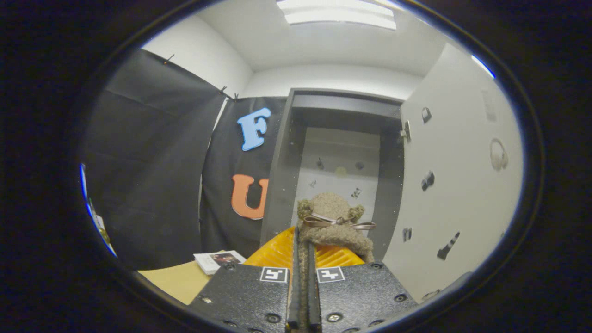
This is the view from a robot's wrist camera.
Query: I want to know how far the spot at pixel x=398, y=151 is from the small white booklet seen at x=217, y=260. Answer in cm.
Result: 96 cm
Query: How far do you reckon the dark grey shoe cabinet seen at x=296, y=152 is from the spot at pixel x=282, y=213 in cm?
Result: 27 cm
Query: If I'm looking through this camera, how far away is the dark grey shoe cabinet seen at x=296, y=152 in cm?
Result: 59 cm
Query: What's the z-distance of the spot at pixel x=218, y=78 from the camera in cm?
Result: 112 cm
Query: Estimate, in the real 3D scene, the distance from the spot at pixel x=385, y=93 to the spot at pixel x=259, y=93. Answer in cm.
Result: 127 cm
